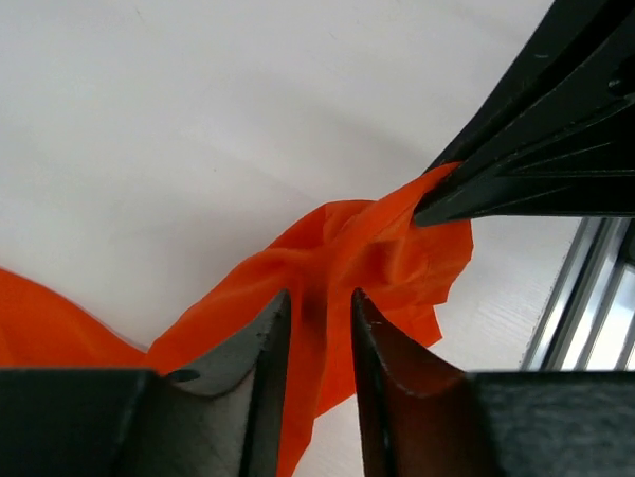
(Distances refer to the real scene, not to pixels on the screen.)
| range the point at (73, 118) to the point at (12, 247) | 0.141 meters |
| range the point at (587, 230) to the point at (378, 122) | 0.218 meters |
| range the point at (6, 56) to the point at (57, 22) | 0.064 meters |
